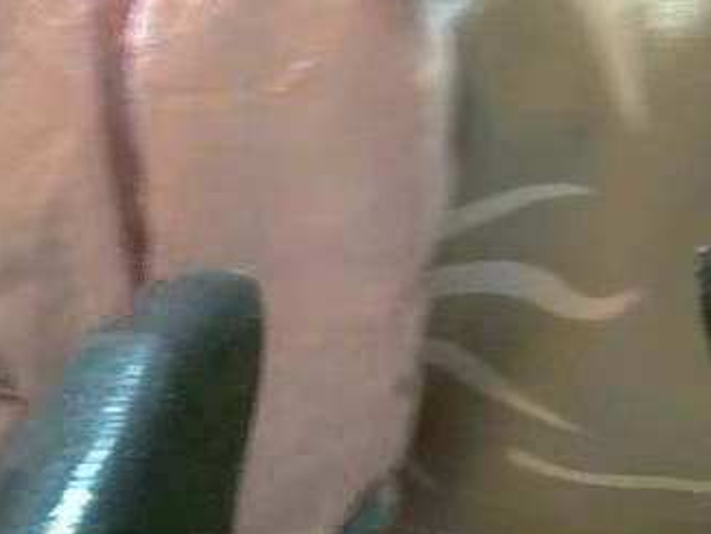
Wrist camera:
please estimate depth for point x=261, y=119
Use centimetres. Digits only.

13.9

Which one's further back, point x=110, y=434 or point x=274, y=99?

point x=274, y=99

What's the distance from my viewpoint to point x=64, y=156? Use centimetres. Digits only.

14.6

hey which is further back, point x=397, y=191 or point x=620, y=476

point x=620, y=476

